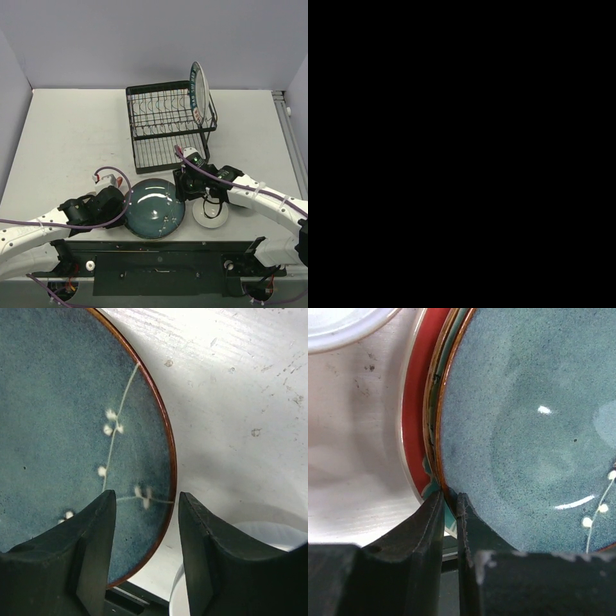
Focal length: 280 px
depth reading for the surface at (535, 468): 181 mm
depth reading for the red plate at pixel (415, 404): 130 mm
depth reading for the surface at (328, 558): 32 mm
